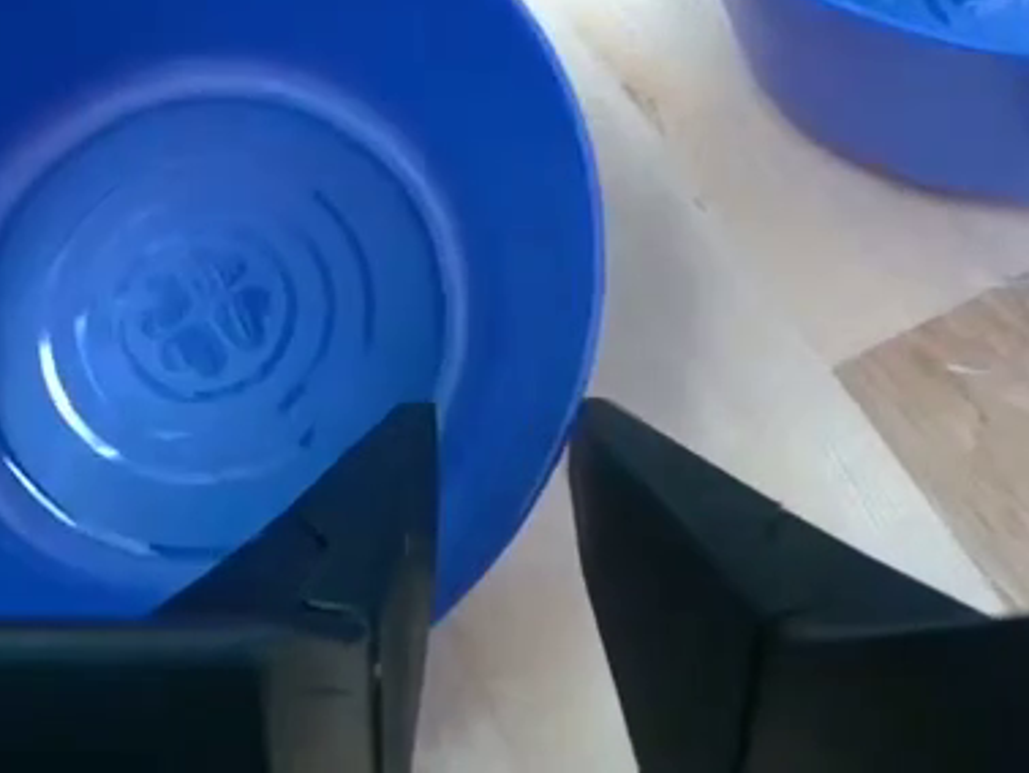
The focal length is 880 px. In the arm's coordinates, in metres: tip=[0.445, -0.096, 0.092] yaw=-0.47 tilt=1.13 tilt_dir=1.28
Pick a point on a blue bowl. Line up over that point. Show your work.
Blue bowl: at (126, 202)
Spot straight below the gripper: (517, 455)
Error right in the image ≈ -0.061 m
Error up in the image ≈ 0.054 m
Image right, in the arm's axes = (cos(yaw), sin(yaw)) = (cos(-0.47), sin(-0.47)) = (0.892, -0.453)
Image up, in the arm's axes = (-sin(yaw), cos(yaw)) = (0.453, 0.892)
Move = error right · image right + error up · image up = -0.061 · (0.892, -0.453) + 0.054 · (0.453, 0.892) = (-0.030, 0.076) m
New position = tip + move = (0.445, -0.096) + (-0.030, 0.076) = (0.415, -0.020) m
Distance to move = √((-0.030)² + 0.076²) = 0.082 m
Lined up before moving (within 0.02 m)? 0.082 ≥ 0.02, so no
